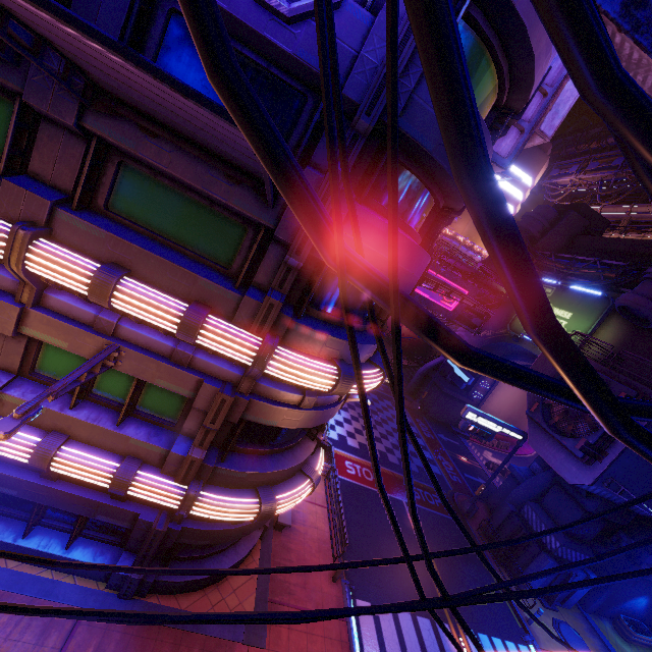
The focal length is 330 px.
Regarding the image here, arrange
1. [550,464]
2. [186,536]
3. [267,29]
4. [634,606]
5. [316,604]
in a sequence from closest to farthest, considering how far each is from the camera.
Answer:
[267,29]
[186,536]
[316,604]
[550,464]
[634,606]

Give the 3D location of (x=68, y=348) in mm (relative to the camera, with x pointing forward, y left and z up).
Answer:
(7559, 5964, -531)

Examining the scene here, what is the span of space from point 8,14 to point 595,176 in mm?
68985

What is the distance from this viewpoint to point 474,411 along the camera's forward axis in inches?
819

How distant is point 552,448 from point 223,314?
20.1 meters

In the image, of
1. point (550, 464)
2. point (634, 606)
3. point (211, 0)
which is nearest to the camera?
point (211, 0)

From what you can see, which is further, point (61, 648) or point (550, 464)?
point (550, 464)

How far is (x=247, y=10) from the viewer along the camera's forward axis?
5902mm

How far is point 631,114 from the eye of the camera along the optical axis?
1121 mm

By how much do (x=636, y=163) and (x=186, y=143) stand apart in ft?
22.4

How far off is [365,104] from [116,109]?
182 inches

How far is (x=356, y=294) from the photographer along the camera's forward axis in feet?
29.6

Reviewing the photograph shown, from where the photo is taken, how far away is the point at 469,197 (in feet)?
3.93

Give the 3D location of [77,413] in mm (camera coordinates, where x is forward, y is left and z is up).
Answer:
(8227, 6260, -2198)

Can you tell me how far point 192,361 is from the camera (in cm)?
822

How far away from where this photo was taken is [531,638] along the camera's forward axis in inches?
637

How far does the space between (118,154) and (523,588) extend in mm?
27060

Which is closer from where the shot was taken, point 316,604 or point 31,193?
point 31,193

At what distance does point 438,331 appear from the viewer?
1608 millimetres

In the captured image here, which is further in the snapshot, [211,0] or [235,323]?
[235,323]

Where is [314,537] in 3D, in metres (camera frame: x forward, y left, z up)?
(15.15, 0.54, -9.82)

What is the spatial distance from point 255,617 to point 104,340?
7679mm

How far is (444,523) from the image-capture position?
843 inches
